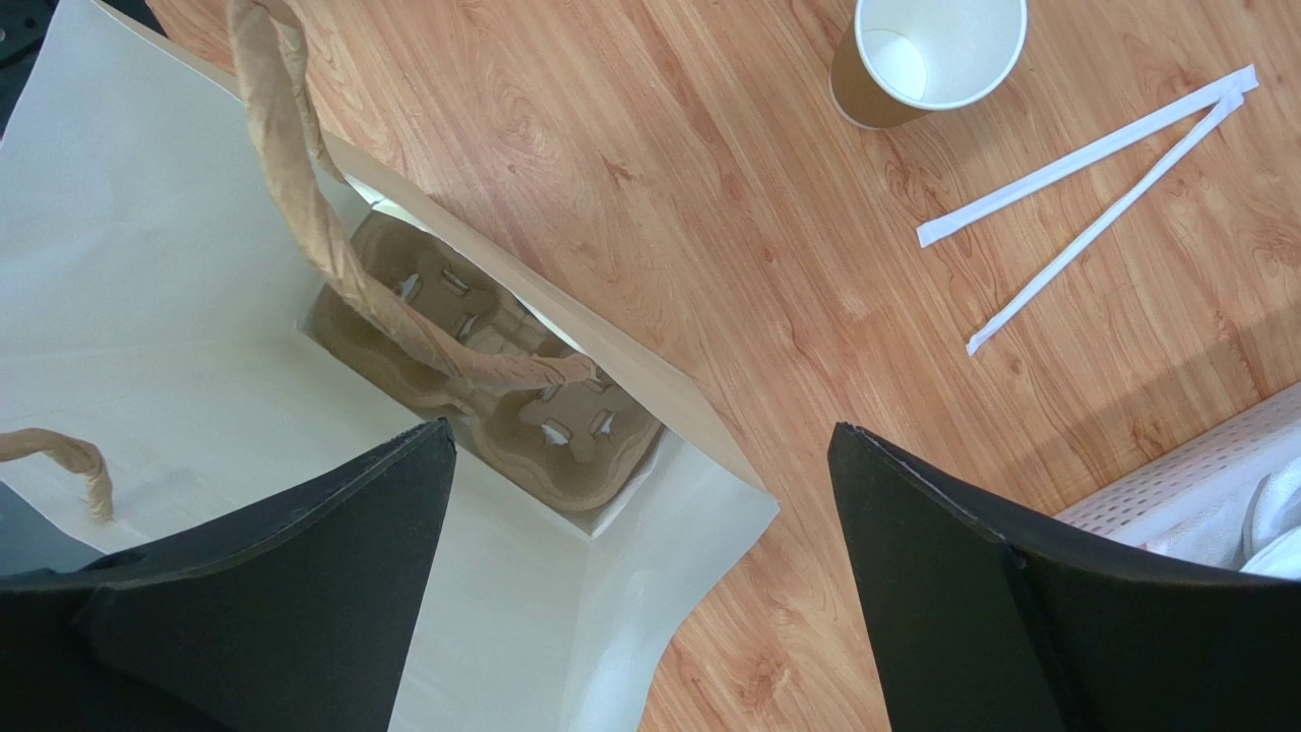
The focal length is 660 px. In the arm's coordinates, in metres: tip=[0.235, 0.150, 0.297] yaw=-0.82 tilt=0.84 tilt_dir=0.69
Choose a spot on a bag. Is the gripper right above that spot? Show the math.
Bag: at (152, 275)
Spot straight below the gripper: (618, 372)
Gap right in the picture: about -0.166 m
Gap up in the picture: about 0.047 m
Picture right, in the arm's axes = (cos(yaw), sin(yaw)) = (cos(-0.82), sin(-0.82)) = (0.682, -0.731)
Picture up, in the arm's axes = (-sin(yaw), cos(yaw)) = (0.731, 0.682)
Move = gap right * picture right + gap up * picture up = -0.166 * (0.682, -0.731) + 0.047 * (0.731, 0.682) = (-0.079, 0.153) m
Goal = tip + move = (0.235, 0.150) + (-0.079, 0.153) = (0.156, 0.303) m
Distance to move = sqrt((-0.079)^2 + 0.153^2) = 0.172 m
Lined up (within 0.02 m)? 0.172 >= 0.02, so no
